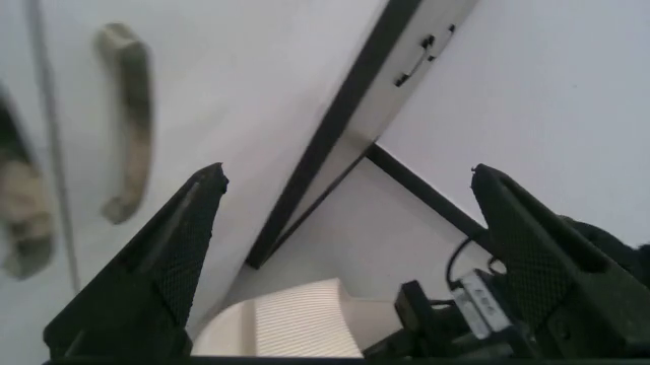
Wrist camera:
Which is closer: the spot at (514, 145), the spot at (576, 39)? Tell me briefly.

The spot at (576, 39).

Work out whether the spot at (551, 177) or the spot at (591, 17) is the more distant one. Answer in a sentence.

It's the spot at (551, 177).

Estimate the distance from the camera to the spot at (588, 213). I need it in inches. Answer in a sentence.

It's about 40.3 inches away.

